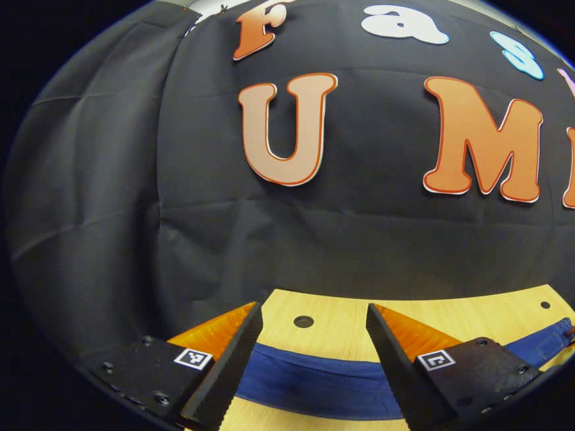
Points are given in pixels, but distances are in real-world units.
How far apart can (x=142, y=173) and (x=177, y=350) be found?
60.3 cm

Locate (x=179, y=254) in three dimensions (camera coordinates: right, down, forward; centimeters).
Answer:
(-36.2, 14.3, 63.0)

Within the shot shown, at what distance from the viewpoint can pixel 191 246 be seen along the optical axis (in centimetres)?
63.7

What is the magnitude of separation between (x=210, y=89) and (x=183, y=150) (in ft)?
0.746

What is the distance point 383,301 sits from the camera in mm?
561

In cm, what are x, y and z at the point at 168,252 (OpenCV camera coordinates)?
(-40.1, 13.5, 61.4)

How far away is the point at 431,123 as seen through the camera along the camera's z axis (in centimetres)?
32.5

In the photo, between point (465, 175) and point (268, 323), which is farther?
point (268, 323)

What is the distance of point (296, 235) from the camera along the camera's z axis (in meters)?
0.566

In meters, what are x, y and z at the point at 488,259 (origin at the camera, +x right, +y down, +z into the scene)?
(0.567, 0.144, 0.388)

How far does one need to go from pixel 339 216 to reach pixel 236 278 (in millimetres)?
431

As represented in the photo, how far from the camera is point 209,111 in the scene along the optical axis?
525 millimetres

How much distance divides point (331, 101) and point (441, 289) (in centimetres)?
67.0

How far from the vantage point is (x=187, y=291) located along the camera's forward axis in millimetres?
657

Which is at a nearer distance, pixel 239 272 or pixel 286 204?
pixel 286 204

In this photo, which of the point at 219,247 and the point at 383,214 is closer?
the point at 383,214

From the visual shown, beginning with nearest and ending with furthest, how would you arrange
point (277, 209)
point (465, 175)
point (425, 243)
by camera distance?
point (465, 175) → point (425, 243) → point (277, 209)

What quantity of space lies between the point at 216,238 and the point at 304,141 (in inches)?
16.65

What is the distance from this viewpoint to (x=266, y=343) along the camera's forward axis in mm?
436

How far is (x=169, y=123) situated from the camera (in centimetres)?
51.0

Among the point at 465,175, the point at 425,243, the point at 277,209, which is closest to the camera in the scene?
the point at 465,175

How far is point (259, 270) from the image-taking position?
2.199ft

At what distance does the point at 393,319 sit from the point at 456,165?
414mm
